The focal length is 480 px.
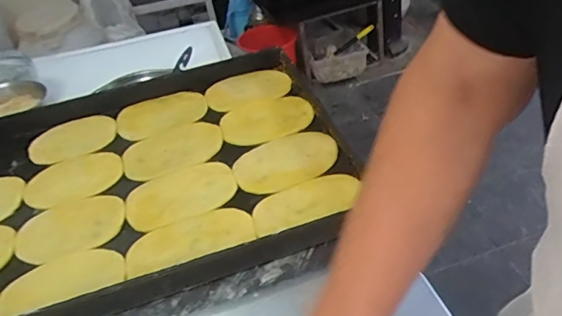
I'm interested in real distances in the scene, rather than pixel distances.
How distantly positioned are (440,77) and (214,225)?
327 millimetres

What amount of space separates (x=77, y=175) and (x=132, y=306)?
251 mm

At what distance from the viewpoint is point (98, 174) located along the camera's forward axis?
667mm

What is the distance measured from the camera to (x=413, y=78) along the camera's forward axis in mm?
362

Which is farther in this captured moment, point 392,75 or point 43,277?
point 392,75

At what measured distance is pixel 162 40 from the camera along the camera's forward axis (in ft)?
4.030

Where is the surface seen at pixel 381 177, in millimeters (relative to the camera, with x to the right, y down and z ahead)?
(75, 15, 358)

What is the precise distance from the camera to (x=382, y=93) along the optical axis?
231.5 centimetres

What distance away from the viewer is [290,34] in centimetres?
234.6

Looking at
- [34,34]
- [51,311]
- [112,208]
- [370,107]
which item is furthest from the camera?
[370,107]

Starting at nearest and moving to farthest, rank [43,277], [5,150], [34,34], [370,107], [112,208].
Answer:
[43,277] < [112,208] < [5,150] < [34,34] < [370,107]

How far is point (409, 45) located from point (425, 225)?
2.360 meters

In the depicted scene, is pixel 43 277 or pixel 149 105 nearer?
pixel 43 277

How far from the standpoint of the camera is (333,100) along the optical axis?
224.7cm

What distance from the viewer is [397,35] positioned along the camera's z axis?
2.442m

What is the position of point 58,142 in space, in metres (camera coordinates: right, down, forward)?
(-0.330, -0.022, 0.715)

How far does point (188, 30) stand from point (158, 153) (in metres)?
0.690

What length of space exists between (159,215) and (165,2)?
1955 millimetres

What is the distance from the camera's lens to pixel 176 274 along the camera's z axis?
0.485 m

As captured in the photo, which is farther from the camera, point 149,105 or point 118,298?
point 149,105

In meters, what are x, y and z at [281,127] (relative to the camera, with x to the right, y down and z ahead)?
(0.001, -0.045, 0.703)

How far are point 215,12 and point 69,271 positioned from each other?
6.197ft

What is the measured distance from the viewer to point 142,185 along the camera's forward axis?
2.110ft
